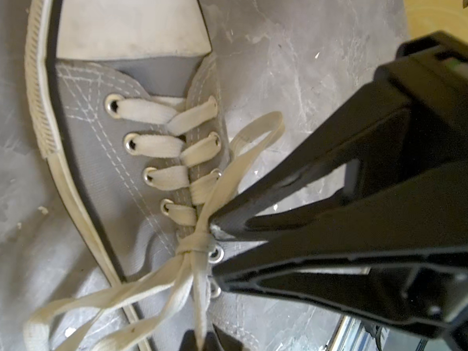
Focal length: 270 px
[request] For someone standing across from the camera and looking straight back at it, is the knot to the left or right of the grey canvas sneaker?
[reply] left
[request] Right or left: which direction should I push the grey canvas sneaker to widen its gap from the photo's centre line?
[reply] left
